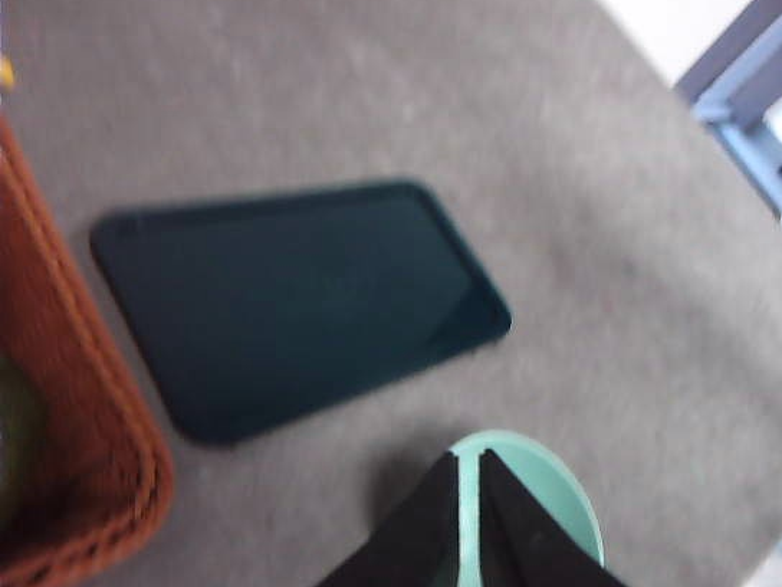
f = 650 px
Question: Would lining up on the basket at (x=101, y=488) mean heading right? Answer yes or no.
Answer: no

Question: What's the z-distance of the basket at (x=101, y=488) from the camera? No need to be exact.
Answer: I'd estimate 286 millimeters.

Question: In its own camera frame, must the tool tip rise or drop to point straight at the basket at (x=101, y=488)?
Answer: Down, in its own frame.

